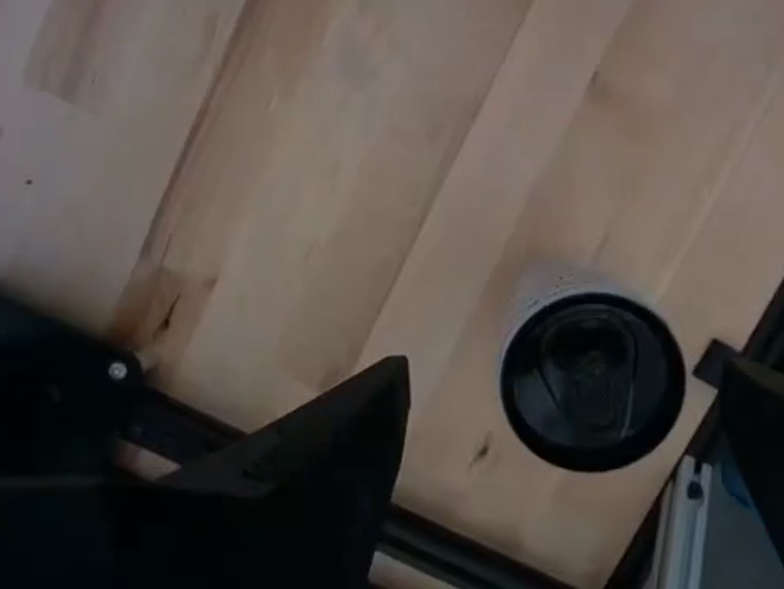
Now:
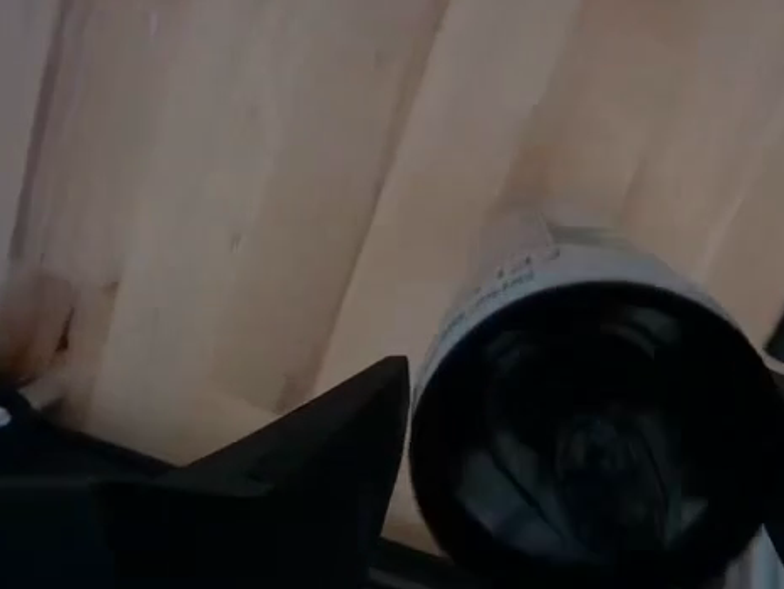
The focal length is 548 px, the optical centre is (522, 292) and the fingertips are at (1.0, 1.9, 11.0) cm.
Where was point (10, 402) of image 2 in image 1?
[128, 361]
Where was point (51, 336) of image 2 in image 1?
[158, 317]
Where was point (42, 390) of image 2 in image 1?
[146, 357]
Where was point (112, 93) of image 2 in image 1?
[237, 143]
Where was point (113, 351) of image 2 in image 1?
[202, 333]
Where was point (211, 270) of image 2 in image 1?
[287, 276]
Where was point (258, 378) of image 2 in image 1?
[308, 364]
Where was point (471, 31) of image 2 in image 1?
[497, 121]
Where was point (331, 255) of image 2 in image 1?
[378, 272]
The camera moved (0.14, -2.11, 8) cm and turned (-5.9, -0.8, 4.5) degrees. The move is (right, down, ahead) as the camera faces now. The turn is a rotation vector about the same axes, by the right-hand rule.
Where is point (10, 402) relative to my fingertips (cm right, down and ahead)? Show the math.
Same point in image 1: (128, 361)
Lens distortion: small
Corrected for the turn = (128, 361) rotated by (5.9, 0.8, -4.5) degrees = (148, 334)
Disparity in x = 148 - 10 = 138 px
Pixels from centre = 148 - 522 = -374 px
Depth = (focal length * move right - pixels from centre * move ahead) / disparity = (548 * 0.14 - (-374) * 8) / 138 = (76.72 - (-2992)) / 138 = 3068.72 / 138 = 22.2 cm
Right of the camera ~ -21.0 cm
Down from the camera ~ 4.5 cm
From the fingertips = (right, down, depth) - fingertips = (-21.0, 4.5, 22.2) - (1.0, 1.9, 11.0) = (-22.0, 2.6, 11.2) cm
Is that point where the fingertips would close? no
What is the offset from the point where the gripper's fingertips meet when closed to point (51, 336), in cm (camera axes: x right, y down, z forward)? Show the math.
Same point in image 1: (158, 317)
Lens distortion: small
Corrected for the turn = (158, 317) rotated by (5.9, 0.8, -4.5) degrees = (170, 289)
Disparity in x = 170 - 51 = 119 px
Pixels from centre = 170 - 522 = -352 px
Depth = (focal length * move right - pixels from centre * move ahead) / disparity = (548 * 0.14 - (-352) * 8) / 119 = (76.72 - (-2816)) / 119 = 2892.72 / 119 = 24.3 cm
Right of the camera ~ -21.2 cm
Down from the camera ~ 2.0 cm
From the fingertips = (right, down, depth) - fingertips = (-21.2, 2.0, 24.3) - (1.0, 1.9, 11.0) = (-22.2, 0.1, 13.3) cm
Is that point where the fingertips would close? no
